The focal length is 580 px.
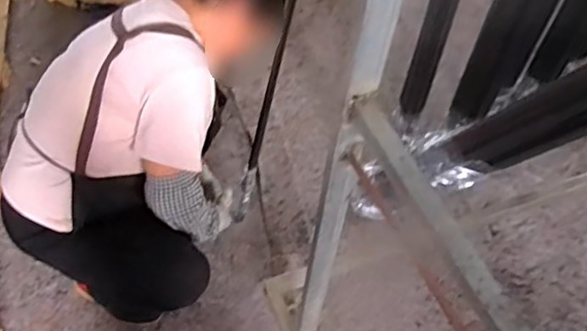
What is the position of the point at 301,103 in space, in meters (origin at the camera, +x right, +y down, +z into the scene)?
(0.020, -0.197, 1.932)

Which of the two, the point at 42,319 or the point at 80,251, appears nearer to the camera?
the point at 80,251

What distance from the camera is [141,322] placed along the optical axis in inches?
55.84

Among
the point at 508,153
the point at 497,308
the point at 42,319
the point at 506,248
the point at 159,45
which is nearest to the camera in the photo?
the point at 497,308

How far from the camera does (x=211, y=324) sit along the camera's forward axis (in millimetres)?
1457

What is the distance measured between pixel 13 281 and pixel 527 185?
4.940ft

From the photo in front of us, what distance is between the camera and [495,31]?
1207 millimetres

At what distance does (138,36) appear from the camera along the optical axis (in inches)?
42.39

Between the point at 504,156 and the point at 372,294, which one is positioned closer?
the point at 504,156

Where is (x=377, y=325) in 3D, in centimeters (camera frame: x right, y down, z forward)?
(21.9, 42.5, 152.5)

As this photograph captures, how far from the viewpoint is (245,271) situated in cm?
155.9

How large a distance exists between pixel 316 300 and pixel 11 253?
0.926m

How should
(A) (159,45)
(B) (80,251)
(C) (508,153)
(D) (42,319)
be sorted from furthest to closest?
(D) (42,319), (B) (80,251), (A) (159,45), (C) (508,153)

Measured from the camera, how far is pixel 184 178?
1148mm

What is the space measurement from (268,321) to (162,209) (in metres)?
0.508

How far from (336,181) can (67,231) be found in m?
0.662

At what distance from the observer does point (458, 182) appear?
0.780m

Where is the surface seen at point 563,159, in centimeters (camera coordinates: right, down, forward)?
(81.0, -0.8, 188.4)

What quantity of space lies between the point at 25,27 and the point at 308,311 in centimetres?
151.6

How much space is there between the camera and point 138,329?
141.2 centimetres

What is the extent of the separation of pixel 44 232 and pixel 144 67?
0.431 metres

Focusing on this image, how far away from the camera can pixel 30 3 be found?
2.031m

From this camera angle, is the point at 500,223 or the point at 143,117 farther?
the point at 500,223
